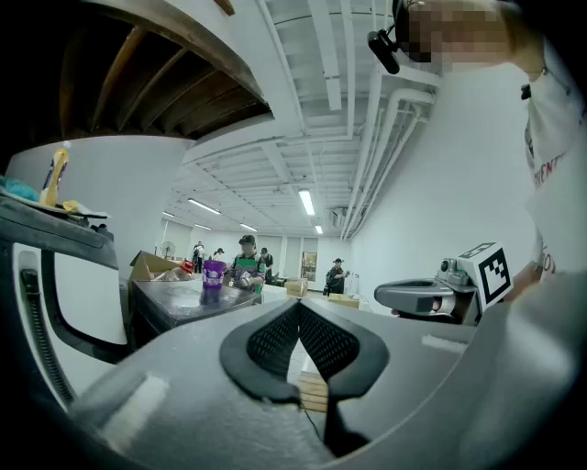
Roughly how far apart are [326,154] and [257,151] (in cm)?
104.2

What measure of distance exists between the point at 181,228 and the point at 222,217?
2048mm

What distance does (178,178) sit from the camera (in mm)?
2580

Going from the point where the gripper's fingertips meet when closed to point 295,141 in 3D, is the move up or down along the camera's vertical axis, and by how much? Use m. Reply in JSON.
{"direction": "up", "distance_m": 1.003}

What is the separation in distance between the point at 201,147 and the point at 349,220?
3.68 meters

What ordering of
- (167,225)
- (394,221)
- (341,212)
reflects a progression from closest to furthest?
(394,221), (341,212), (167,225)

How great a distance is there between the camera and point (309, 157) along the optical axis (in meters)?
1.61

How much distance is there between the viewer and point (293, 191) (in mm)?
2606

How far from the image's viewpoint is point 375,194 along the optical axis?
2005 millimetres

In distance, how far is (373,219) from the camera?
8.500 ft

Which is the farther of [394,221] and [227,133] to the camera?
[394,221]

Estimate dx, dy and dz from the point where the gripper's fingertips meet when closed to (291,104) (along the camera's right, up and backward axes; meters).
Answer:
(-0.047, 1.162, -0.849)

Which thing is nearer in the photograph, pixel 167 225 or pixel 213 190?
pixel 213 190

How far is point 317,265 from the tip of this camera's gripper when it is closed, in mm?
4981

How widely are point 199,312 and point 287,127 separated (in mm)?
1612

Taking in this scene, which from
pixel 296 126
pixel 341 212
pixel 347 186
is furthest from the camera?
pixel 341 212

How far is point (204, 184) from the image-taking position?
113.33 inches

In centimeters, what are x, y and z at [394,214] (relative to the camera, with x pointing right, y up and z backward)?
(132.9, 22.8, -162.7)

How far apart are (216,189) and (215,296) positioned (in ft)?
9.94

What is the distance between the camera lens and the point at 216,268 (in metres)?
0.85

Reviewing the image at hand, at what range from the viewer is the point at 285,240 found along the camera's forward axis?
17.393ft

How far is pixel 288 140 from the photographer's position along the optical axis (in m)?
1.33

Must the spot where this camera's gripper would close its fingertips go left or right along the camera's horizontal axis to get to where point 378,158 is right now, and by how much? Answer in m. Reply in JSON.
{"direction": "right", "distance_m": 0.872}

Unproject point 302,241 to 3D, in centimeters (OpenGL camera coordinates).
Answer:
(24.7, -39.8, -520.9)

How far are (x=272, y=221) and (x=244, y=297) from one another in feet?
14.69

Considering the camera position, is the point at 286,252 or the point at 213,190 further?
the point at 286,252

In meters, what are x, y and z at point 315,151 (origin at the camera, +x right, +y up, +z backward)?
(0.276, 1.133, -1.813)
